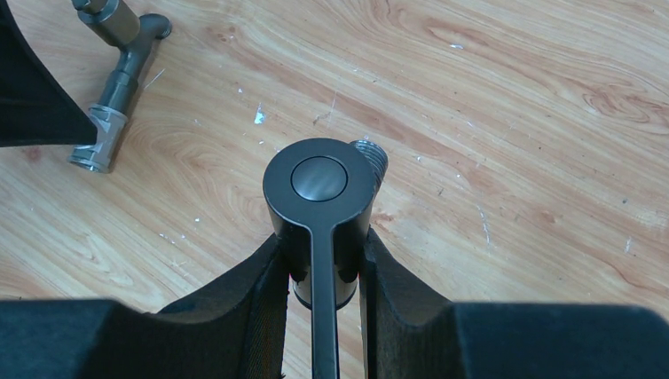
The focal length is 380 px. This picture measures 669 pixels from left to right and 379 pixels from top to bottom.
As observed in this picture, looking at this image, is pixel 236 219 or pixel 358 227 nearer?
pixel 358 227

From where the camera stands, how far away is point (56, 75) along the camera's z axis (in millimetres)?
308

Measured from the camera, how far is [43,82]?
0.216m

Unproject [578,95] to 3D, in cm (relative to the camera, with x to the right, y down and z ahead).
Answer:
(17.8, -6.9, 27.1)

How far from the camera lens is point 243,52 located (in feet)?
0.991

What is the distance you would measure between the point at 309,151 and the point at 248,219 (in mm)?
164

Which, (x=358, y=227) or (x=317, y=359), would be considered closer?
(x=317, y=359)

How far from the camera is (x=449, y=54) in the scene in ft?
0.946

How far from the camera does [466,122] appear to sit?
0.271 m

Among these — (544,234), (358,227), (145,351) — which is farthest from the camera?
(544,234)

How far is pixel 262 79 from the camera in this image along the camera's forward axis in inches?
11.55

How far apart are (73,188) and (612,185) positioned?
0.377 meters

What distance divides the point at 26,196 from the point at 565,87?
0.401 meters

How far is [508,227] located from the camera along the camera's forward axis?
247mm

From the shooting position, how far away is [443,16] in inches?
11.77

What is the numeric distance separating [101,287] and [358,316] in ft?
0.561

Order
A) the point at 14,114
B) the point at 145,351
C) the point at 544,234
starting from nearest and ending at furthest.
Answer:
1. the point at 145,351
2. the point at 14,114
3. the point at 544,234

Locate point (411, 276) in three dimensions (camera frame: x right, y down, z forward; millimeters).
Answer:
(20, 22, 97)

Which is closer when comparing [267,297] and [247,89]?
[267,297]

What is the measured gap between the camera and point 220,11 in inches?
12.44

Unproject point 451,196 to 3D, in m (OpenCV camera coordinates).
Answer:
(0.079, 0.005, 0.256)

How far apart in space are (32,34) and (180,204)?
21.0cm

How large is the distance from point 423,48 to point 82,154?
256mm
